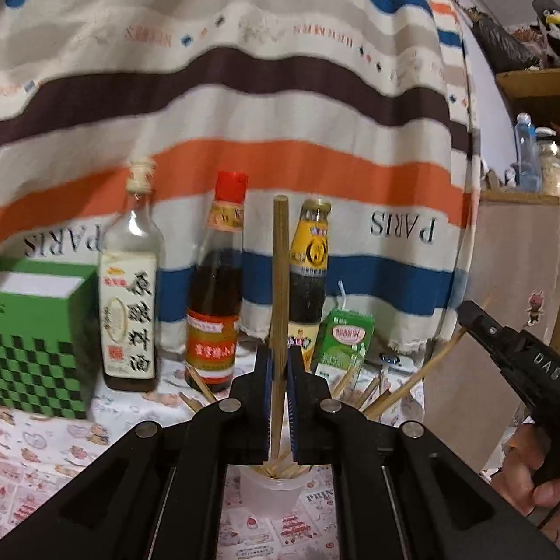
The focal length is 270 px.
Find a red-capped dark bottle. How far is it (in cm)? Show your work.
Location: (216, 278)
Edges: (191, 278), (241, 283)
Span in pixels = sqrt((241 - 191)**2 + (283 - 278)**2) = 50 px
Real span ~ 5.6 cm
Depth = focal length * real span / span in pixels = 270 * 5.6 / 50 = 30.2 cm
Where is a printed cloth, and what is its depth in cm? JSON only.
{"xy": [343, 96], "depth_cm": 27.9}
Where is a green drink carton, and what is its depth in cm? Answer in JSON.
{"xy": [348, 331], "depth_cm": 35.7}
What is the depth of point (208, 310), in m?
0.282
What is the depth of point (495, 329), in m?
0.141
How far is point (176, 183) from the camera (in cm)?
26.0
